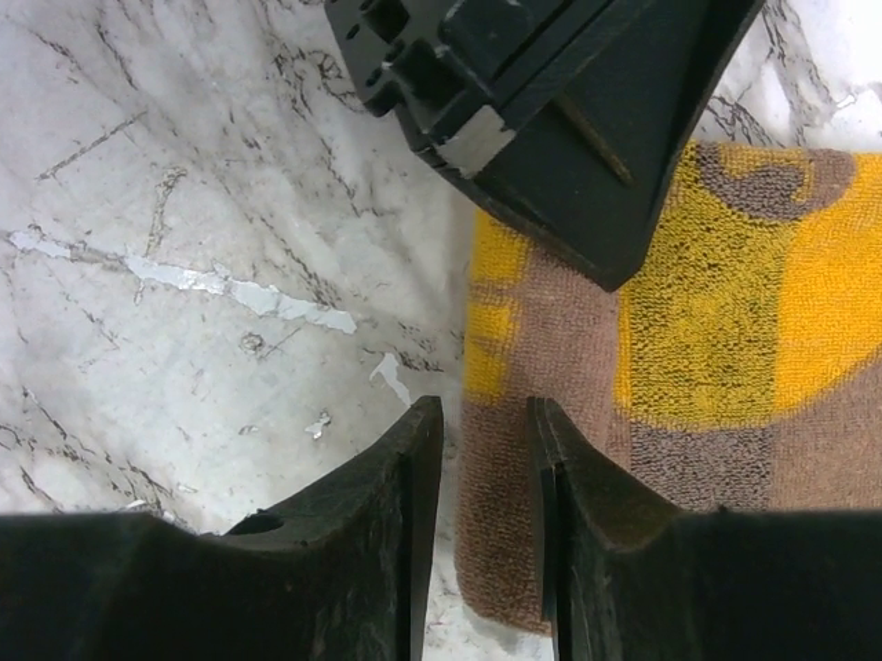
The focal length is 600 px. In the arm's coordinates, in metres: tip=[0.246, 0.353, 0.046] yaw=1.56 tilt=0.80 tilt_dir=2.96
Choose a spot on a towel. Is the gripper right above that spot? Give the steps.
Towel: at (831, 361)
Where the gripper would land: (475, 393)
Gap right in the picture ≈ 0.110 m
Gap up in the picture ≈ 0.006 m
Picture right, in the arm's axes = (cos(yaw), sin(yaw)) = (cos(1.56), sin(1.56)) = (0.011, 1.000)
Picture up, in the arm's axes = (-sin(yaw), cos(yaw)) = (-1.000, 0.011)
Move = gap right × picture right + gap up × picture up = 0.110 × (0.011, 1.000) + 0.006 × (-1.000, 0.011) = (-0.005, 0.110) m
New position = tip + move = (0.246, 0.353) + (-0.005, 0.110) = (0.241, 0.463) m
Distance to move = √((-0.005)² + 0.110²) = 0.110 m
Lined up (within 0.02 m)? 0.110 ≥ 0.02, so no
